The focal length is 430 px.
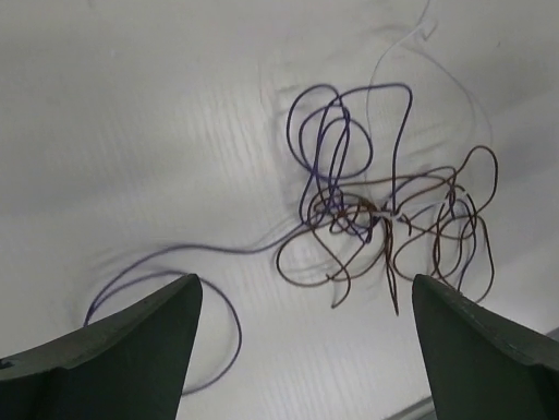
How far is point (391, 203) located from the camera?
0.984 ft

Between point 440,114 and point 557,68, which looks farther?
point 557,68

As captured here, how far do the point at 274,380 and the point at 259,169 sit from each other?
14.7cm

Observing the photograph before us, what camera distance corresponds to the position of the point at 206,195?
0.857ft

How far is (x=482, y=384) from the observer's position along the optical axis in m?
0.09

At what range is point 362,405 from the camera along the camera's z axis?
1.062 feet

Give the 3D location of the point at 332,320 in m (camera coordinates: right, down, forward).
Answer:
(0.039, 0.079, 0.302)

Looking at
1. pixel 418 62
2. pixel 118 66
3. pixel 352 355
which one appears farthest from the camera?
pixel 352 355

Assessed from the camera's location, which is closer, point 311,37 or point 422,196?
point 311,37

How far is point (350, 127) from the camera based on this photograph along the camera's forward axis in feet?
0.92

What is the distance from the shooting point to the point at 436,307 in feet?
0.39

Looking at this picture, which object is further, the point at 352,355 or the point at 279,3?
the point at 352,355

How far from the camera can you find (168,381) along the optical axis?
11.6 centimetres

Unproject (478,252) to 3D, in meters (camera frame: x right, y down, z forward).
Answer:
(0.161, 0.034, 0.332)

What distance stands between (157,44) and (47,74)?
0.06m

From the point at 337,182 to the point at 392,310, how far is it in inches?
4.33

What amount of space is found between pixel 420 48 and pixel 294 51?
3.53 inches

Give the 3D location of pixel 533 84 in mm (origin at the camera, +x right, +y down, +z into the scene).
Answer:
(196, -97, 320)

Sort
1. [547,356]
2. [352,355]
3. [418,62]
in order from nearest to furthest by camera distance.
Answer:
[547,356] < [418,62] < [352,355]

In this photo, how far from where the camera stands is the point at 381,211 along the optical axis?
29.8 cm

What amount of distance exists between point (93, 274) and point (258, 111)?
0.442 feet

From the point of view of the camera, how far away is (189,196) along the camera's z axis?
10.17 inches

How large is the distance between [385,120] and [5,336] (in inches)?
10.32
